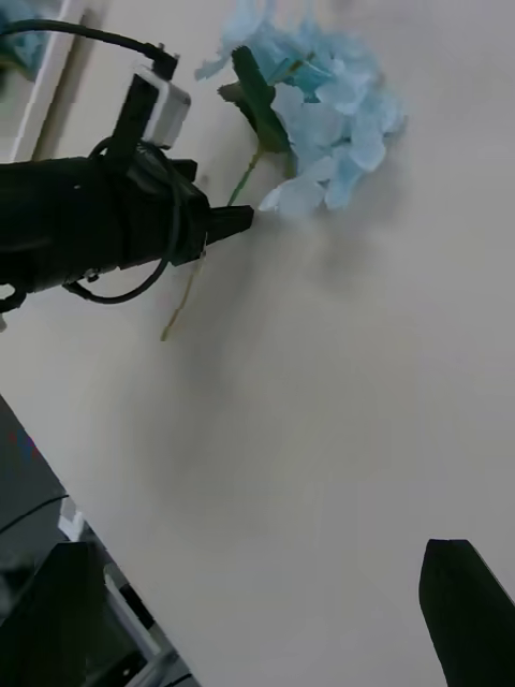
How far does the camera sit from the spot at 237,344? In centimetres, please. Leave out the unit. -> 39.7
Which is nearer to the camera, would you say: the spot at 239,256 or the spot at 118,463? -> spot at 239,256
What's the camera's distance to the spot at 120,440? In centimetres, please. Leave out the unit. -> 47.8
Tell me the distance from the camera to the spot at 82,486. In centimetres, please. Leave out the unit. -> 51.3
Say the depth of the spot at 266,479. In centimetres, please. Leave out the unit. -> 37.4
